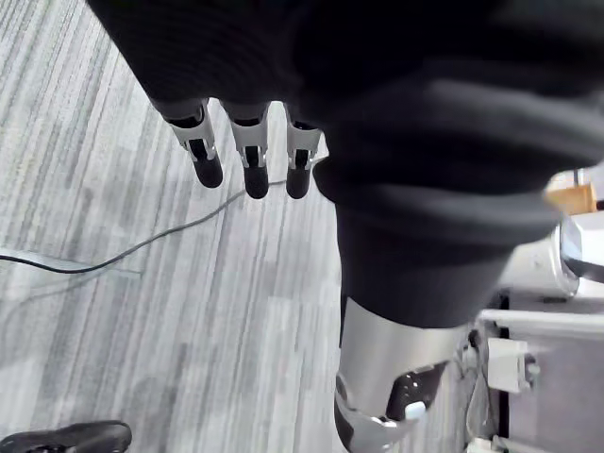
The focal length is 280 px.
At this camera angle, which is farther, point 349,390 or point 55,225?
point 55,225

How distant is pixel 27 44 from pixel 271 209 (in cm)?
53.3

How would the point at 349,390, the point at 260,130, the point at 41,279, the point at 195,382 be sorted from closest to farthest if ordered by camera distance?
the point at 349,390, the point at 260,130, the point at 41,279, the point at 195,382

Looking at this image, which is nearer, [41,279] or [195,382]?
[41,279]

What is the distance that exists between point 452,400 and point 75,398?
1.31m

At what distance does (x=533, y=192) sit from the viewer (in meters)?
0.05

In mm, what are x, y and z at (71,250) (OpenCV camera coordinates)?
(-437, 26, 517)

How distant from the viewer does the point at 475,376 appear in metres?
1.39

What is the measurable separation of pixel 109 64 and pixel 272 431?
0.88m

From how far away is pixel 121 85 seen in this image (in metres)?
0.54

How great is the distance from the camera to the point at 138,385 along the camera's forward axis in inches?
21.87

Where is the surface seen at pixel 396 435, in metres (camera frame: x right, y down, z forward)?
(0.030, 0.071, 0.103)

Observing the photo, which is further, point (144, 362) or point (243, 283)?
point (243, 283)

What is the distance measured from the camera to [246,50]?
5.1 cm

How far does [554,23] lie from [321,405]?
0.93 meters

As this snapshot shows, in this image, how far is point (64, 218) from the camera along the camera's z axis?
51.6 centimetres

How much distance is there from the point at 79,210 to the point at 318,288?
587mm

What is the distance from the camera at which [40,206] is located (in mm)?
497

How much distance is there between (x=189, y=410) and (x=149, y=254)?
34.0 centimetres

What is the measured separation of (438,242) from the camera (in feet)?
0.17

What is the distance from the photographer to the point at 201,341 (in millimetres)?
636

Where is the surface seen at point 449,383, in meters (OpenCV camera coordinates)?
(0.583, 0.623, 1.215)

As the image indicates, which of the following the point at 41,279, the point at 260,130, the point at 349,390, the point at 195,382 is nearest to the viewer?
the point at 349,390
